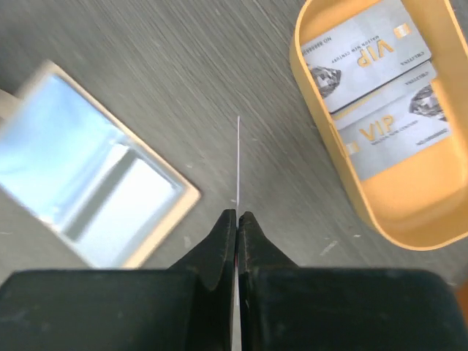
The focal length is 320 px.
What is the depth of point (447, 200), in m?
0.240
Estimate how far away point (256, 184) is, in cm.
25.1
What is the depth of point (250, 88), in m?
0.246
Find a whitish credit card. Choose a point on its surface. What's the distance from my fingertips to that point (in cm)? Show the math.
Where the fingertips would meet: pixel (236, 217), depth ≈ 14.9 cm
Whitish credit card: pixel (372, 47), depth ≈ 23.1 cm
Ahead = object depth − fingertip depth = 23.1 − 14.9 = 8.2 cm
Right of the fingertips ≈ 9.8 cm
Down from the fingertips ≈ -11.5 cm
Total distance = √(ahead² + right² + down²) = √(8.2² + 9.8² + (-11.5)²) = 17.2 cm
